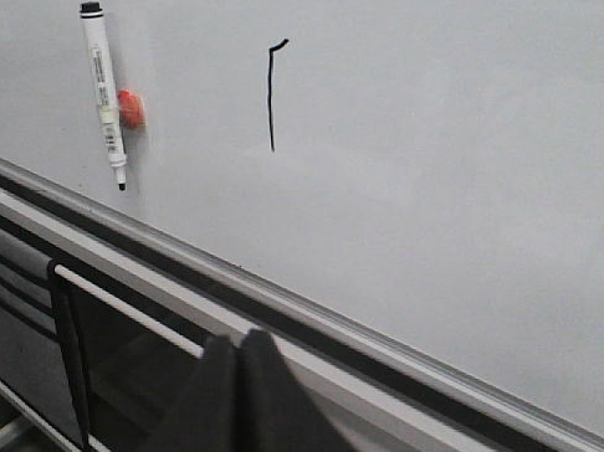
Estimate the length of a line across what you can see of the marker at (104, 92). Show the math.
Physical size ≈ 13.7 cm
Opposite edges: (89, 3), (121, 190)
Size in the image = √((121 − 89)² + (190 − 3)²) = 190 px
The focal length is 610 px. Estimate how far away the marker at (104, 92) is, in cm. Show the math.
Distance from the camera = focal length × physical size / size in the image = 610 × 13.7 / 190 = 44.0 cm
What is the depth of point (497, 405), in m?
0.33
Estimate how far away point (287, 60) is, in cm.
33.9
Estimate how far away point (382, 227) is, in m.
0.34
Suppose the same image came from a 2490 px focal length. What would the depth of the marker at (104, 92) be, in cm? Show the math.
Distance from the camera = focal length × physical size / size in the image = 2490 × 13.7 / 190 = 179.5 cm
